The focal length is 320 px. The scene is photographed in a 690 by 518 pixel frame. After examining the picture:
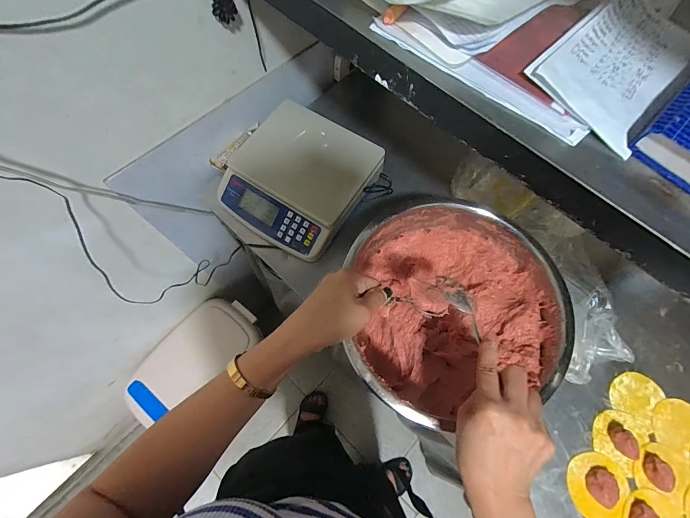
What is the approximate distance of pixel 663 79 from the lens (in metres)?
0.282

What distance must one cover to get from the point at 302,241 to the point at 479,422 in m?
0.352

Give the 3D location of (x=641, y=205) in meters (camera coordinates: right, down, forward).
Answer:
(0.235, -0.043, 0.253)

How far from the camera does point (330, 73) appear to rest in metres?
0.634

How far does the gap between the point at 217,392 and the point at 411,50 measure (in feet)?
1.188

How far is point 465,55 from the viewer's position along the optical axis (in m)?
0.281

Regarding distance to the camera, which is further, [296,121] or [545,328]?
[296,121]

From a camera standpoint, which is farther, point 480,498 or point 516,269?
point 516,269

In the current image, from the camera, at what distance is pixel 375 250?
48.1 centimetres

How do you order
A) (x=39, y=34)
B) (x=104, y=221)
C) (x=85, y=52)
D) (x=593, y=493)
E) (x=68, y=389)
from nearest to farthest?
(x=39, y=34), (x=85, y=52), (x=593, y=493), (x=104, y=221), (x=68, y=389)

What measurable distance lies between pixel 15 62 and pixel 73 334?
521 mm

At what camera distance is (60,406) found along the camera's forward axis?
733 mm

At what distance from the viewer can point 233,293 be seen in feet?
2.970

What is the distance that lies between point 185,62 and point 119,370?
0.762 meters

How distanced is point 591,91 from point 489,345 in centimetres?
24.0

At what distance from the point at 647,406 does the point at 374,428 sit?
34.59 inches

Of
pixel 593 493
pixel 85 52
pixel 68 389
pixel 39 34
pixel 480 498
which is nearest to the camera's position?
pixel 480 498

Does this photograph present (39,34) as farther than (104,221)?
No

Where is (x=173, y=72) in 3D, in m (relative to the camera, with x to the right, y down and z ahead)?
(-0.238, -0.260, 0.443)

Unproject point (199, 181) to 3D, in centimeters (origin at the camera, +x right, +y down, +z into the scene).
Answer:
(-27.2, -14.5, 59.3)

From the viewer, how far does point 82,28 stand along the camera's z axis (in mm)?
340

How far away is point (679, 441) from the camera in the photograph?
17.85 inches

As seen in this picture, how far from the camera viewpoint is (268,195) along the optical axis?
532 mm
